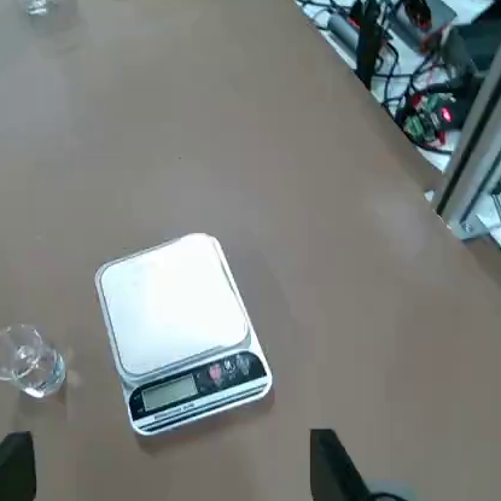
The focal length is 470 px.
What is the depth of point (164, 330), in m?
0.488
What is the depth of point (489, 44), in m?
0.632
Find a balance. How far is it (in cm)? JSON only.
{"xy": [191, 362], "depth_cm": 47.4}
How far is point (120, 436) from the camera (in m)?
0.473
